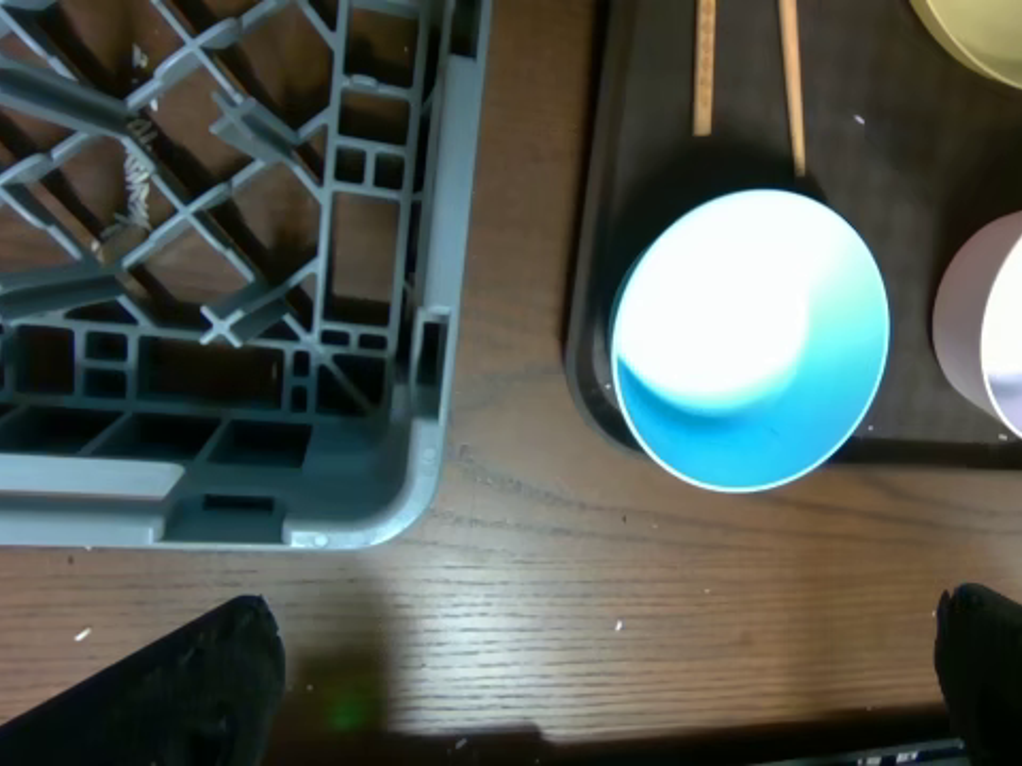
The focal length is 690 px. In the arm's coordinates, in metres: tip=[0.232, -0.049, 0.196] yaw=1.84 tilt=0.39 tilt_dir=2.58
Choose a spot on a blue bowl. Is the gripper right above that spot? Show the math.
Blue bowl: pixel (750, 337)
Spot straight below the gripper: (453, 370)
Error right in the picture ≈ 0.133 m
Error up in the picture ≈ 0.011 m
Picture right, in the arm's axes = (cos(yaw), sin(yaw)) = (cos(1.84), sin(1.84)) = (-0.266, 0.964)
Picture up, in the arm's axes = (-sin(yaw), cos(yaw)) = (-0.964, -0.266)
Move = error right × picture right + error up × picture up = 0.133 × (-0.266, 0.964) + 0.011 × (-0.964, -0.266) = (-0.046, 0.125) m
New position = tip + move = (0.232, -0.049) + (-0.046, 0.125) = (0.186, 0.076) m
Length of the move = √((-0.046)² + 0.125²) = 0.133 m
Lined up (within 0.02 m)? 0.133 ≥ 0.02, so no
